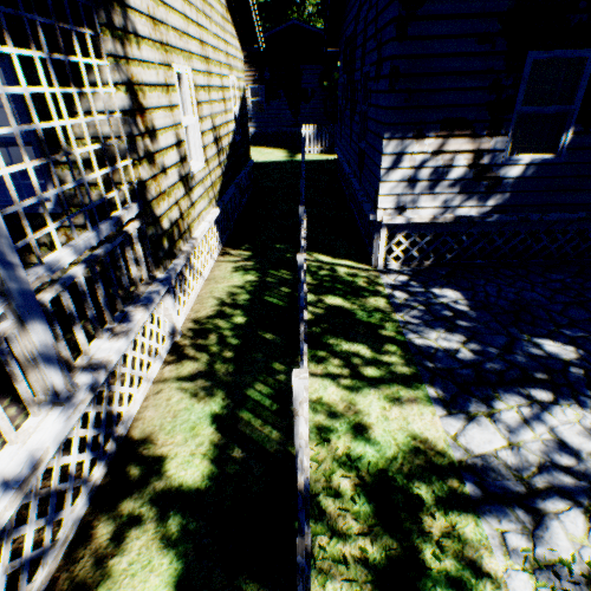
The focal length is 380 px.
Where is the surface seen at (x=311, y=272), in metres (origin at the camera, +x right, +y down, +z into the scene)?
(0.32, -0.44, 7.77)

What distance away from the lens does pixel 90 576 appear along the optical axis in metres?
2.78

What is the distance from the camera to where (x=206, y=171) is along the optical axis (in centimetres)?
767

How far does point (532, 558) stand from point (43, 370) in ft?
13.2

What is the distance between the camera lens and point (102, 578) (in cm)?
276

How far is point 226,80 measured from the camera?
392 inches

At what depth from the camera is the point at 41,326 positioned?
2767 mm

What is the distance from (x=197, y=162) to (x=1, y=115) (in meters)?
11.1

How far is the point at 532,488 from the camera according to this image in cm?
335

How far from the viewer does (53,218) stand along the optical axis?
4.85 metres

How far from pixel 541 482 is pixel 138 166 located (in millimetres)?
5373

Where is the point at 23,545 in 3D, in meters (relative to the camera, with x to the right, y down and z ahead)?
(-2.28, 2.10, 3.00)

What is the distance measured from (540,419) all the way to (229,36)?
449 inches

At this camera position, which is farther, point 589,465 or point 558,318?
point 558,318

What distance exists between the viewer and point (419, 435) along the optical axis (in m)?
3.94

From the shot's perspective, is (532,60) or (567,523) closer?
(567,523)

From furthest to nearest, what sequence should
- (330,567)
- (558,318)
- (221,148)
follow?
1. (221,148)
2. (558,318)
3. (330,567)

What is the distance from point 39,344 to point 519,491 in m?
4.20

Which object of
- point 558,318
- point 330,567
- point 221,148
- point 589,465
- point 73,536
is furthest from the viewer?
point 221,148

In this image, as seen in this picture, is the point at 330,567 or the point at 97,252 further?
the point at 97,252

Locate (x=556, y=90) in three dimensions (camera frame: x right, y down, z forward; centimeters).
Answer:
(432, -337, 657)

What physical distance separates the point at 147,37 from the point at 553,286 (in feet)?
24.5

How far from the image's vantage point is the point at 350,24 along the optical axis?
37.3 feet
